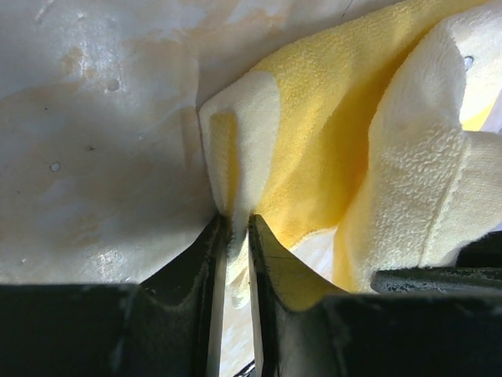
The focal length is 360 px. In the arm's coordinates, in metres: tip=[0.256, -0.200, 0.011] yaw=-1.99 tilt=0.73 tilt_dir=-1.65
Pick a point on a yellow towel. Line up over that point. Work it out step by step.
Yellow towel: at (285, 123)
Where the gripper would land: (226, 215)
Gap right in the image ≈ 0.012 m
Gap up in the image ≈ 0.048 m
Image right, in the arm's axes = (cos(yaw), sin(yaw)) = (cos(-1.99), sin(-1.99)) = (-0.407, -0.913)
Image up, in the arm's axes = (-sin(yaw), cos(yaw)) = (0.913, -0.407)
Move = gap right × image right + gap up × image up = 0.012 × (-0.407, -0.913) + 0.048 × (0.913, -0.407) = (0.039, -0.030) m
Target = tip + move = (0.256, -0.200) + (0.039, -0.030) = (0.295, -0.230) m
Distance to move = √(0.039² + (-0.030)²) = 0.049 m
Lined up to begin with (within 0.02 m)? 0.049 ≥ 0.02, so no
